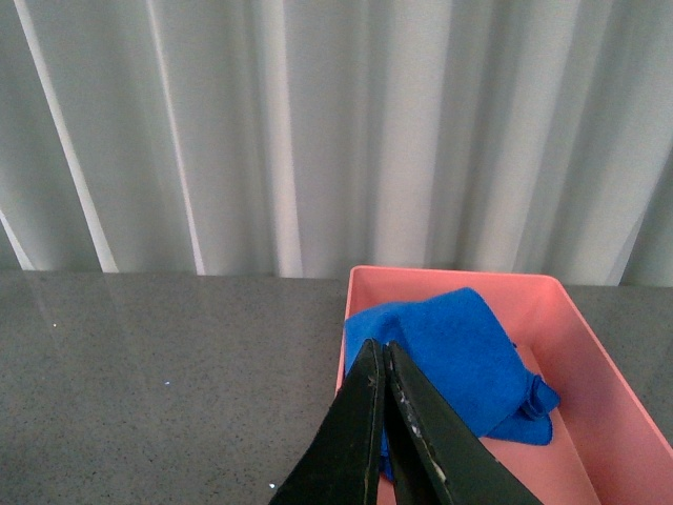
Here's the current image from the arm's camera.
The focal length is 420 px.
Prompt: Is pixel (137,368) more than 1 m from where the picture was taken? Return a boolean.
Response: False

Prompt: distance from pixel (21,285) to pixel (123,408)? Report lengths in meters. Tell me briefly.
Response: Close to 0.366 m.

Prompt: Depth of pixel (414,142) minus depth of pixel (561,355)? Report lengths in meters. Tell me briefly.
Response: Roughly 0.114 m farther from the camera.

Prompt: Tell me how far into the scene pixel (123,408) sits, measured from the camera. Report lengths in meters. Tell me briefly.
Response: Roughly 0.451 m.

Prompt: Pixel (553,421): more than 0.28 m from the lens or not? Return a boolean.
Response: True

